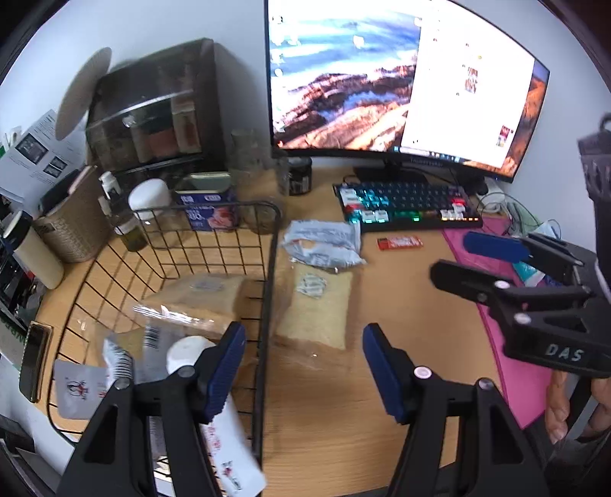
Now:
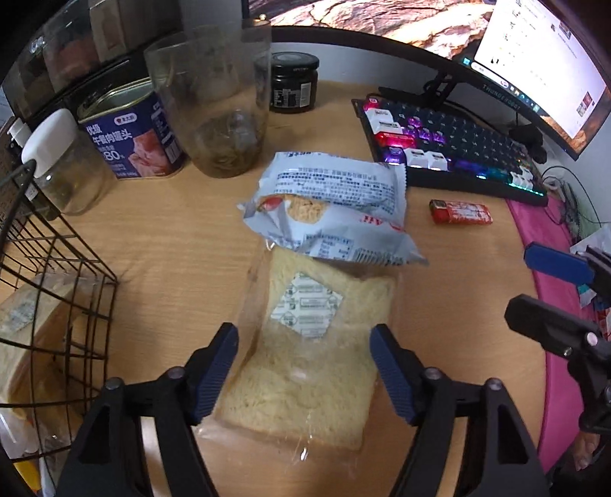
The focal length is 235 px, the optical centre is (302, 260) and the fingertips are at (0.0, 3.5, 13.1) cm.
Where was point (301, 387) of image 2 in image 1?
[311, 319]
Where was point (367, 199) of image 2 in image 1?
[337, 240]
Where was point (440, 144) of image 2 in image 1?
[385, 205]
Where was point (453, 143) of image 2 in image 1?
[395, 202]
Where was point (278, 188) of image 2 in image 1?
[295, 237]
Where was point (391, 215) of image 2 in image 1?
[350, 246]
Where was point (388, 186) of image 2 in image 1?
[348, 233]
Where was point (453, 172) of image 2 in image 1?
[393, 221]
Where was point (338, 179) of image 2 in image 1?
[323, 232]
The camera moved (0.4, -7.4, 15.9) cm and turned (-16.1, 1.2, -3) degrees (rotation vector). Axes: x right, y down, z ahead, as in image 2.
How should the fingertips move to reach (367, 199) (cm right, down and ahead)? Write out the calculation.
Same point in image 1: (337, 240)
Lens distortion: too large to triangulate
Depth by eye ≈ 15.2 cm
Right of the camera ≈ 4.4 cm
Down from the camera ≈ -4.1 cm
From the fingertips = (right, down, depth) - fingertips = (4.4, -4.1, 15.2) - (0.0, 3.5, 13.1) = (4.4, -7.6, 2.1) cm
If I closed now, would that point be between the fingertips? no
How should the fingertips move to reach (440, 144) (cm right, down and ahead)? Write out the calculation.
Same point in image 1: (385, 205)
Lens distortion: too large to triangulate
Depth by eye ≈ 18.7 cm
Right of the camera ≈ 14.0 cm
Down from the camera ≈ -11.8 cm
From the fingertips = (right, down, depth) - fingertips = (14.0, -11.8, 18.7) - (0.0, 3.5, 13.1) = (14.0, -15.3, 5.6) cm
If I closed now, would that point be between the fingertips? no
